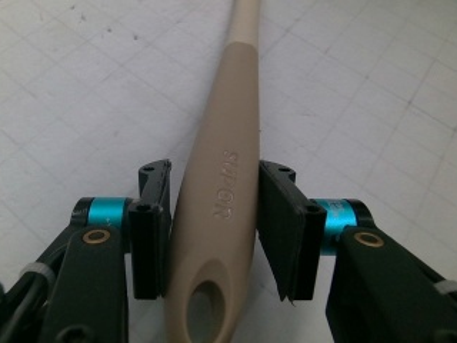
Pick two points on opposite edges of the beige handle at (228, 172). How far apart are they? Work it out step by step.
Actual size ≈ 2.1 cm
Endpoints: (188, 167), (257, 176)
Size in pixels = √((257 − 188)² + (176 − 167)²) = 70 px
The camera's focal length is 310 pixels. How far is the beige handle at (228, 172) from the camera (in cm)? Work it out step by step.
Distance from the camera = focal length × actual size ÷ size in pixels = 310 × 2.1 ÷ 70 = 9.3 cm
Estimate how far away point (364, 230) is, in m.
0.071
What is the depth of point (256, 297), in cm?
11.0
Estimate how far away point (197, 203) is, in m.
0.087
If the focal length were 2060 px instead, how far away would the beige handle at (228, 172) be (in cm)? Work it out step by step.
Distance from the camera = focal length × actual size ÷ size in pixels = 2060 × 2.1 ÷ 70 = 61.8 cm
